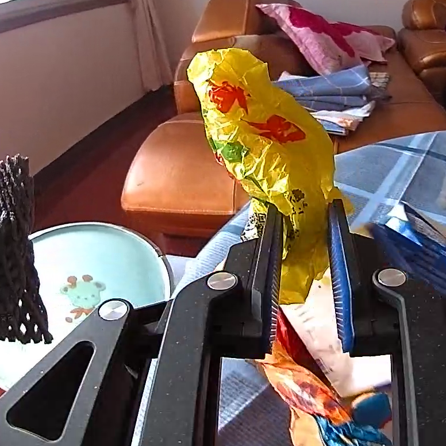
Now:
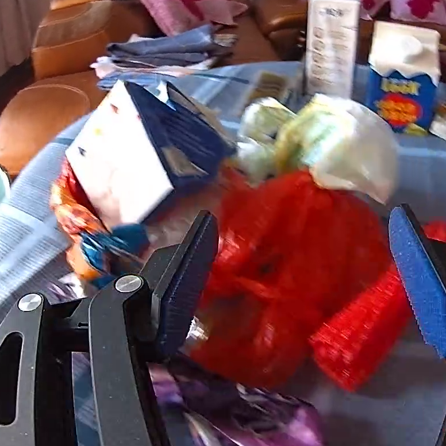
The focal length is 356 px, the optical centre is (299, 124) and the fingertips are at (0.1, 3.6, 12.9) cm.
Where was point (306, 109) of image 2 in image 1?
out of view
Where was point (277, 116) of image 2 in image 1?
out of view
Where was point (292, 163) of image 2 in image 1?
out of view
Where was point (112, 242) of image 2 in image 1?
[367, 436]
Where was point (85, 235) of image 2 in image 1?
[328, 425]
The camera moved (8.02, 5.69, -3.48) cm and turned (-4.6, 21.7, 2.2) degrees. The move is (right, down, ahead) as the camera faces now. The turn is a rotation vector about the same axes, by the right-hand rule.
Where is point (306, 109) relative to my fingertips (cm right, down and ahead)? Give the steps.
In image 1: out of view, so can't triangulate
Depth ≈ 21.9 cm
Right of the camera = (x - centre x) * depth / focal length = (306 - 299) * 21.9 / 356 = 0.4 cm
Down from the camera = (y - centre y) * depth / focal length = (109 - 124) * 21.9 / 356 = -0.9 cm
Offset = (right, down, depth) - fingertips = (0.4, -0.9, 21.9) - (0.1, 3.6, 12.9) = (0.3, -4.5, 9.0) cm
Is that point where the fingertips would close? no
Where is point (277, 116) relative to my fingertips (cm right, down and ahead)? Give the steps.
In image 1: out of view, so can't triangulate
Depth ≈ 23.9 cm
Right of the camera = (x - centre x) * depth / focal length = (277 - 299) * 23.9 / 356 = -1.5 cm
Down from the camera = (y - centre y) * depth / focal length = (116 - 124) * 23.9 / 356 = -0.5 cm
Offset = (right, down, depth) - fingertips = (-1.5, -0.5, 23.9) - (0.1, 3.6, 12.9) = (-1.6, -4.1, 11.0) cm
Is that point where the fingertips would close? no
